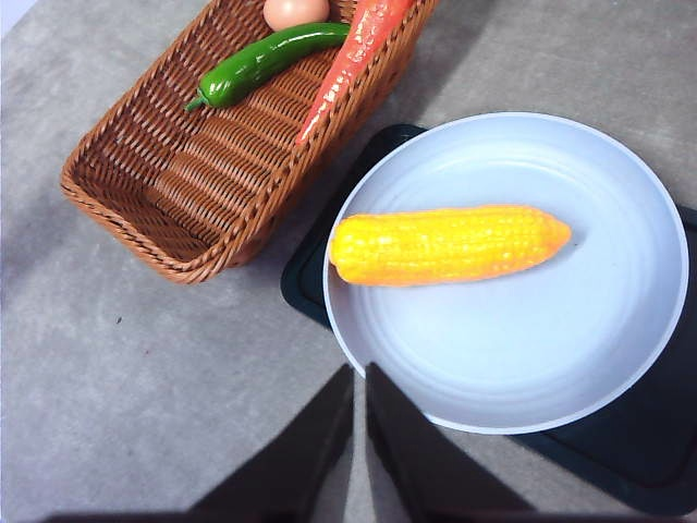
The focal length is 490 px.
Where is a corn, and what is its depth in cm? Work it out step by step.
Pixel: (449, 243)
Endpoints: (329, 254), (570, 237)
Size in the image = sqrt((570 - 329)**2 + (254 - 237)**2) = 242 px
True size ~ 13.8 cm
Depth = focal length * true size / size in the image = 490 * 13.8 / 242 = 27.9 cm
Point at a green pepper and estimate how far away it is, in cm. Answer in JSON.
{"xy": [266, 60], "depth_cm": 40.5}
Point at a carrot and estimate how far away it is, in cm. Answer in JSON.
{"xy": [353, 60], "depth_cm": 35.0}
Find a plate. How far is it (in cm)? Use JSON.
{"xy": [610, 360], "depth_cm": 25.3}
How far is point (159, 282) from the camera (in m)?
0.39
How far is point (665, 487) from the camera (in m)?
0.23
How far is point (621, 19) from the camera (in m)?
0.37
